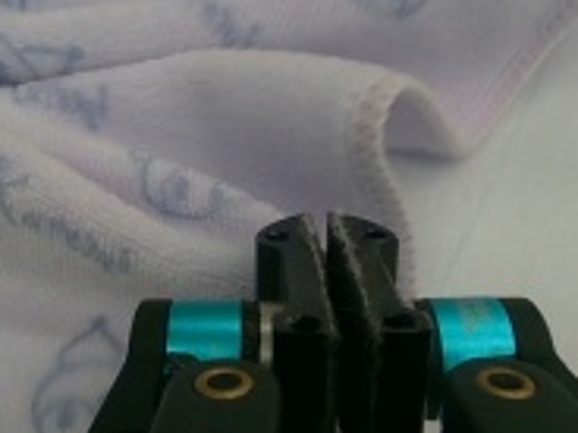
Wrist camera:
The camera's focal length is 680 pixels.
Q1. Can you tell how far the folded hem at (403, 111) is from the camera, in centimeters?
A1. 12.2 cm

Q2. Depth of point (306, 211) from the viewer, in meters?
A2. 0.118 m

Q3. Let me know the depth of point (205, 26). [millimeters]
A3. 148 mm

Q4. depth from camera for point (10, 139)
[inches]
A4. 4.8 in

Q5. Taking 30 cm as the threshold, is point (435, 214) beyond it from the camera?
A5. no

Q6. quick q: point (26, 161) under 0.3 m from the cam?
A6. yes

